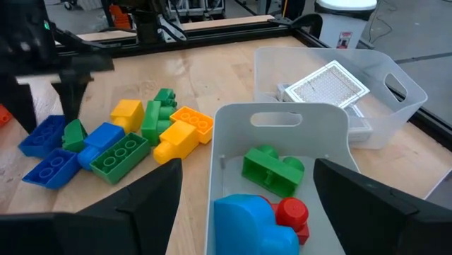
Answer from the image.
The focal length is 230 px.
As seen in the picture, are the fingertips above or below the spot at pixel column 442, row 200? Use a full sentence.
The fingertips appear above the spot at pixel column 442, row 200 in the picture.
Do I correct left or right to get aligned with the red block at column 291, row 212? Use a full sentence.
Horizontally, the red block at column 291, row 212 is offset from the gripper to the right.
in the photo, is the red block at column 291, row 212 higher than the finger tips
No.
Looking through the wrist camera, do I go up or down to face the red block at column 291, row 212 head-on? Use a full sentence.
For the jaws to point directly at the red block at column 291, row 212, the camera frame direction is down.
